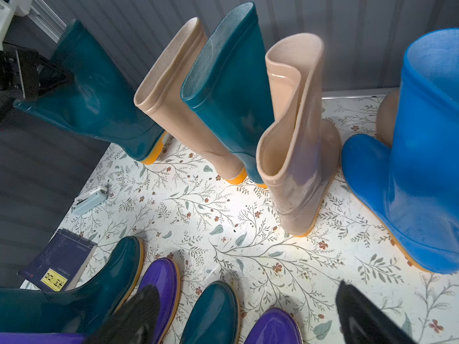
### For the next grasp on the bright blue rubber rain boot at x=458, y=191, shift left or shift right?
For the bright blue rubber rain boot at x=458, y=191, it's right.

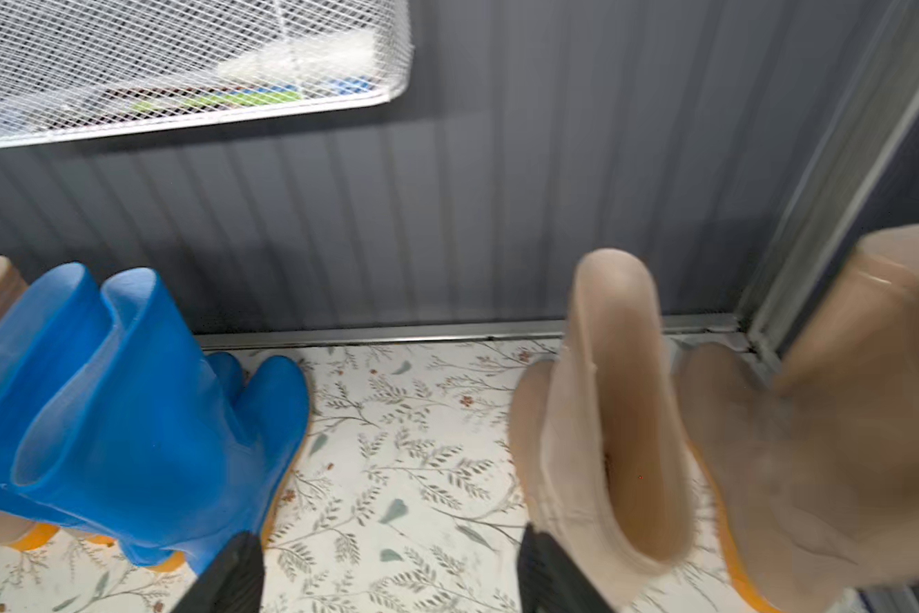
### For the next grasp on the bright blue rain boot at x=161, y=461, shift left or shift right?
For the bright blue rain boot at x=161, y=461, it's left.

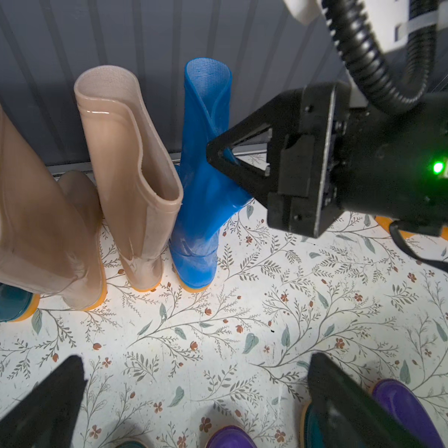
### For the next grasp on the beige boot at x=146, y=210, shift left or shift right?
For the beige boot at x=146, y=210, it's left.

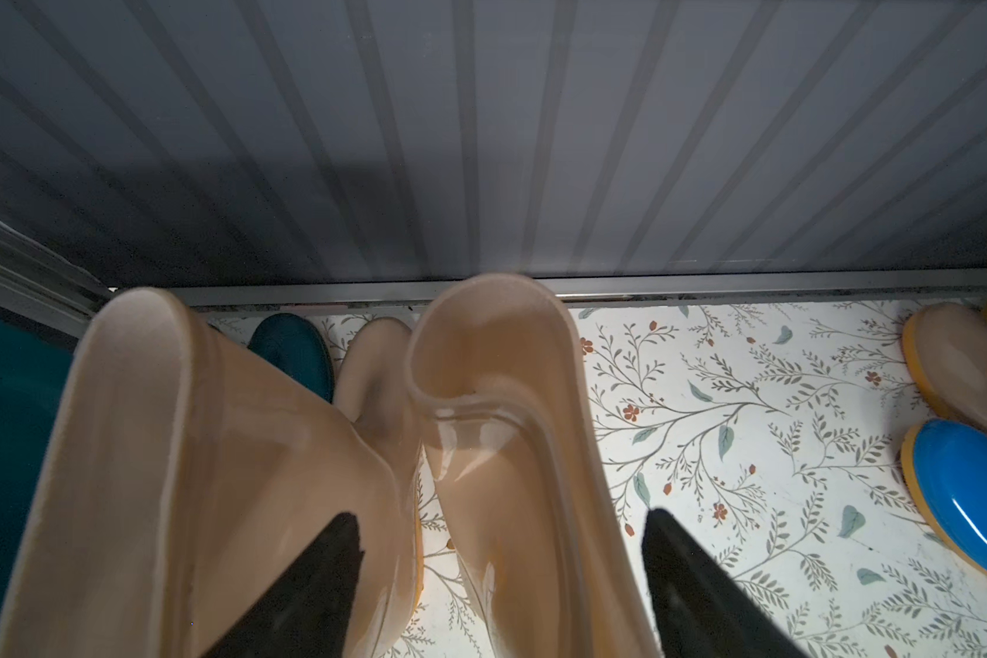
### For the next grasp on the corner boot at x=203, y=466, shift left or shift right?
For the corner boot at x=203, y=466, it's left.

